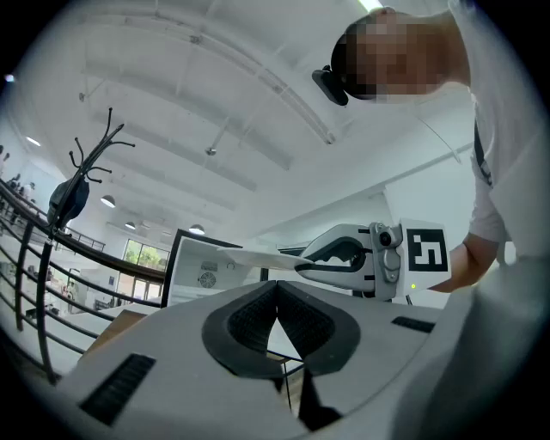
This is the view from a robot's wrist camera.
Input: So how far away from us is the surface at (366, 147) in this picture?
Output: 208 cm
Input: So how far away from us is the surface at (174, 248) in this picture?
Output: 46 cm
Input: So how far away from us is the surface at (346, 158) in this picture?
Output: 240 cm
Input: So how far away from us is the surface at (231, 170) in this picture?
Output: 407 cm
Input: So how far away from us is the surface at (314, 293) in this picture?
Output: 9 cm
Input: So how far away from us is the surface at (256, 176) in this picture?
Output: 429 cm
